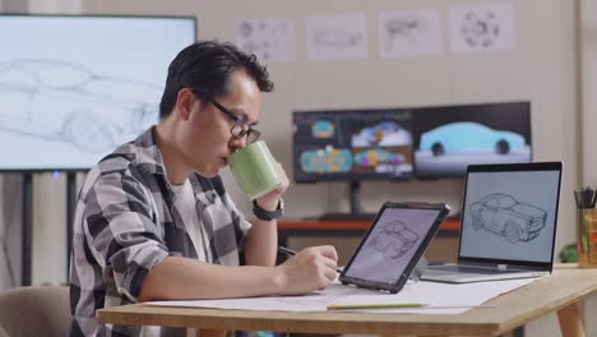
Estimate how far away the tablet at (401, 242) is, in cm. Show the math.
Endpoints: (340, 281), (448, 206)
Actual size ≈ 26.8 cm
Apparent size = √((448 − 340)² + (281 − 206)²) = 131 px
Focal length ≈ 1330 px
Depth = focal length × actual size ÷ apparent size = 1330 × 26.8 ÷ 131 = 272.1 cm
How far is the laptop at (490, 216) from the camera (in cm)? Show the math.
Endpoints: (423, 270), (552, 270)
Actual size ≈ 30.6 cm
Apparent size = 552 − 423 = 129 px
Depth = focal length × actual size ÷ apparent size = 1330 × 30.6 ÷ 129 = 315.5 cm
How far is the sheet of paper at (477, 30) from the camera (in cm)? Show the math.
Endpoints: (448, 27), (514, 27)
Actual size ≈ 29.6 cm
Apparent size = 514 − 448 = 66 px
Depth = focal length × actual size ÷ apparent size = 1330 × 29.6 ÷ 66 = 596.5 cm
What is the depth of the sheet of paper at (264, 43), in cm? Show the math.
Endpoints: (234, 40), (295, 40)
Actual size ≈ 28.3 cm
Apparent size = 295 − 234 = 61 px
Depth = focal length × actual size ÷ apparent size = 1330 × 28.3 ÷ 61 = 617.0 cm
